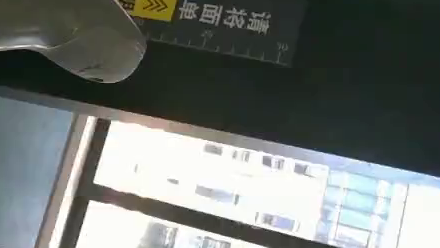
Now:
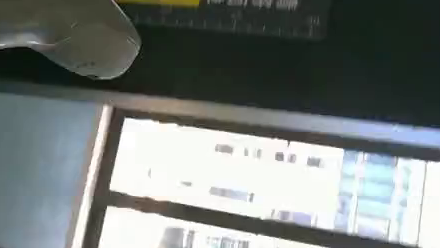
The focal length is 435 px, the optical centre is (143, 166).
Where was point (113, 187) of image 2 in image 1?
[98, 181]
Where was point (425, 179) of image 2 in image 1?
[407, 193]
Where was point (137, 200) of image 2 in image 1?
[121, 196]
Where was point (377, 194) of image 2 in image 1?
[360, 205]
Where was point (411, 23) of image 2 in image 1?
[378, 58]
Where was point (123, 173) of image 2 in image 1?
[108, 167]
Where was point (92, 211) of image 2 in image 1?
[73, 206]
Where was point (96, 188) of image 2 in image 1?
[80, 182]
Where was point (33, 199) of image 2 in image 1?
[5, 195]
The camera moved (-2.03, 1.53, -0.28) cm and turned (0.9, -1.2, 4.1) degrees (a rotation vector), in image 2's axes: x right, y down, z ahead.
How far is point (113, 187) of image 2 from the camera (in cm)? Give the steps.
Match in image 1: (98, 181)
Lens distortion: small
With the camera's turn undone = (98, 181) rotated by (-0.9, 1.2, -4.1) degrees = (109, 191)
Parallax in x = 109 - 113 = -4 px, too small to triangulate
Depth ≈ 266.4 cm
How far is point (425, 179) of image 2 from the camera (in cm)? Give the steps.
Match in image 1: (407, 193)
Lens distortion: small
With the camera's turn undone = (407, 193) rotated by (-0.9, 1.2, -4.1) degrees = (421, 181)
Parallax in x = 421 - 425 = -4 px, too small to triangulate
Depth ≈ 225.1 cm
